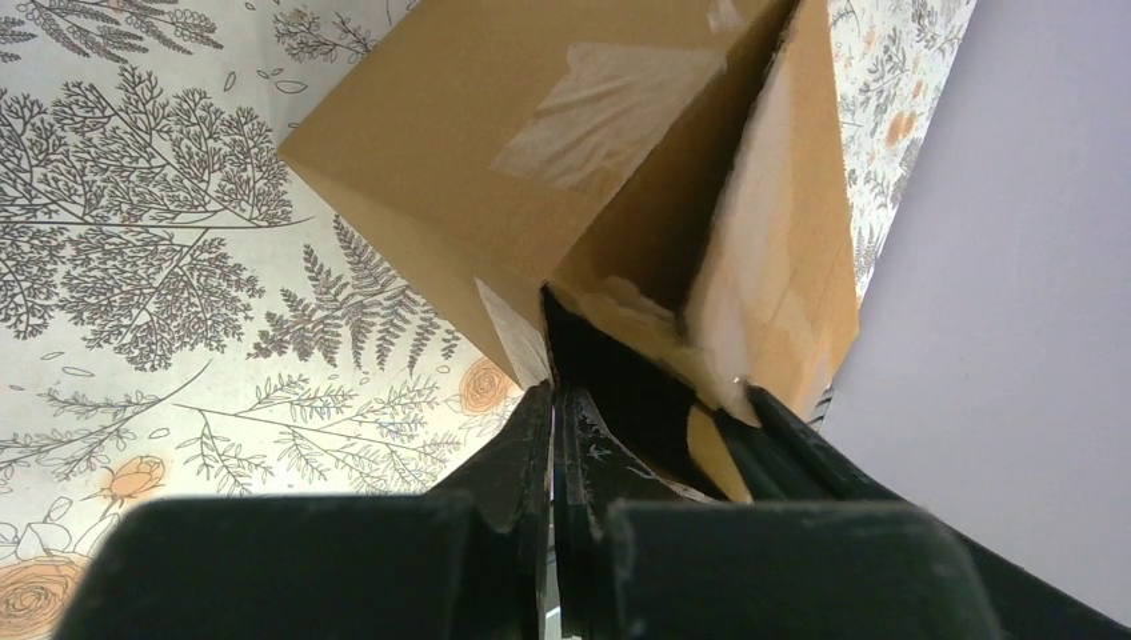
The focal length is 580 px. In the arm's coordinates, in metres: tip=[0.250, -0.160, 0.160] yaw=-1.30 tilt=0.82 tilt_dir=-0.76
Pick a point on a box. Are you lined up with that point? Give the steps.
Box: pixel (520, 146)
Spot straight below the gripper: (324, 247)
Gap right in the image ≈ 0.012 m
Gap up in the image ≈ 0.058 m
Image right, in the arm's axes = (cos(yaw), sin(yaw)) = (cos(-1.30), sin(-1.30)) = (0.267, -0.964)
Image up, in the arm's axes = (-sin(yaw), cos(yaw)) = (0.964, 0.267)
Move = gap right × image right + gap up × image up = 0.012 × (0.267, -0.964) + 0.058 × (0.964, 0.267) = (0.059, 0.004) m
New position = tip + move = (0.250, -0.160) + (0.059, 0.004) = (0.309, -0.156) m
Distance to move = √(0.059² + 0.004²) = 0.059 m
Lined up (within 0.02 m)? 0.059 ≥ 0.02, so no
